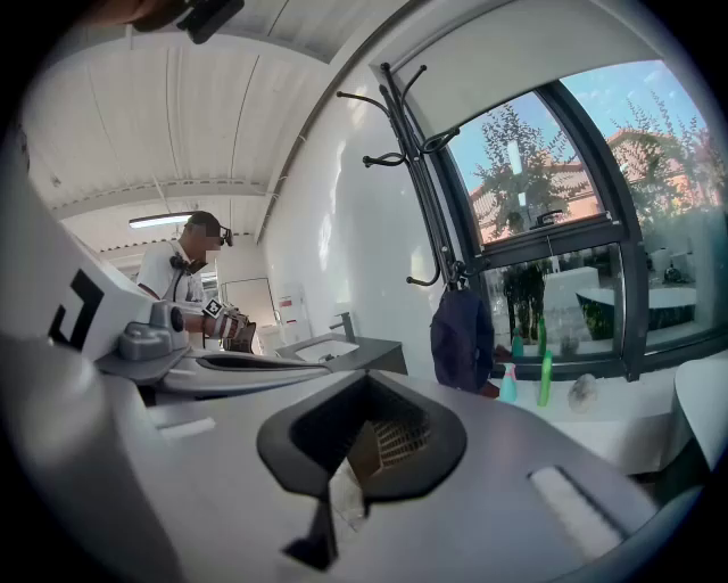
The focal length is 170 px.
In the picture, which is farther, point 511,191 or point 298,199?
point 298,199

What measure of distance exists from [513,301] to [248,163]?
296.5 cm

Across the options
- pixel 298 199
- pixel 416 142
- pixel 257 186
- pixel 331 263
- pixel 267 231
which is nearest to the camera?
pixel 416 142

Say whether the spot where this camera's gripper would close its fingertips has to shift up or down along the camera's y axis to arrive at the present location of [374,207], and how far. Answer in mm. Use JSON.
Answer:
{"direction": "up", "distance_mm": 469}

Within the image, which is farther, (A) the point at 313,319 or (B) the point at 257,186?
(B) the point at 257,186

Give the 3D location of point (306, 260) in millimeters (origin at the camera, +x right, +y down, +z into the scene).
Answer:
(-578, -272, 1606)

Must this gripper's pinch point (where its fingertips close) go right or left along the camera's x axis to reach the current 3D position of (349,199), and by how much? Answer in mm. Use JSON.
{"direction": "left", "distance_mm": 93}

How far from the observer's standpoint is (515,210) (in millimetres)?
595

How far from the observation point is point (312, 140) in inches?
50.66

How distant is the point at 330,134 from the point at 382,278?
1.211m

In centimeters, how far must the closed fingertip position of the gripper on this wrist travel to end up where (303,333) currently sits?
182.5

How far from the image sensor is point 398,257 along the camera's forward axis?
0.775 meters

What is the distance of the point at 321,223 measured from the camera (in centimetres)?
129.6

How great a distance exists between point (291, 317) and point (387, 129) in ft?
5.870

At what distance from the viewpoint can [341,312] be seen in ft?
4.028

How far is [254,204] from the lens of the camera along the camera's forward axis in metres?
2.485

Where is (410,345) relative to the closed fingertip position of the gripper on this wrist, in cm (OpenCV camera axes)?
(21.9, 22.5, 68.8)

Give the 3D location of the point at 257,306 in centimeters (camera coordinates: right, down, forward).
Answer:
(-233.0, 40.2, 333.0)

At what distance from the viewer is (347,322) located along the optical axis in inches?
42.81

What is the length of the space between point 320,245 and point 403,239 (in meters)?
0.821

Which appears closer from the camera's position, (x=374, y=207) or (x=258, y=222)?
(x=374, y=207)

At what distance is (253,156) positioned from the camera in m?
1.576

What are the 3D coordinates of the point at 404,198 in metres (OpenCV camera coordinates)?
(0.169, -0.394, 0.699)

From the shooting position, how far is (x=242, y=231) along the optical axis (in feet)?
10.752

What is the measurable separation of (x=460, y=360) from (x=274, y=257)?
3018mm

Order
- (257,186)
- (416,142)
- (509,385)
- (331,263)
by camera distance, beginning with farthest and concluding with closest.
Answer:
(257,186) > (331,263) > (509,385) > (416,142)

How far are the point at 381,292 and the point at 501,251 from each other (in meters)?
0.607
